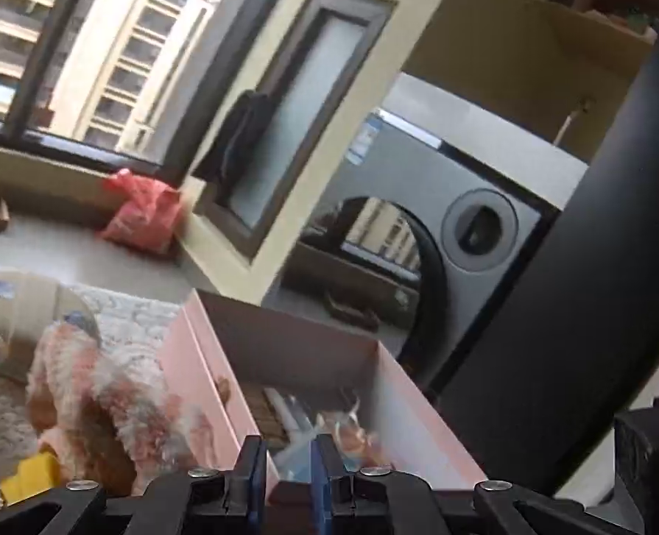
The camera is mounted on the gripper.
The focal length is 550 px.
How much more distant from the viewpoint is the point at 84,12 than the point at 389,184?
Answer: Approximately 0.24 m
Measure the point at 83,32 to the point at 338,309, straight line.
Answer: Approximately 1.32 m
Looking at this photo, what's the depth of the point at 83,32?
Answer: Approximately 1.67 m
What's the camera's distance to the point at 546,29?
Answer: Approximately 1.74 m
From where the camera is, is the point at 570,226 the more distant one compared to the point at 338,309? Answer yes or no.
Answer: No
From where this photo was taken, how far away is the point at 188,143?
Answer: Approximately 2.10 m
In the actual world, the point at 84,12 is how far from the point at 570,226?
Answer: Approximately 1.65 m
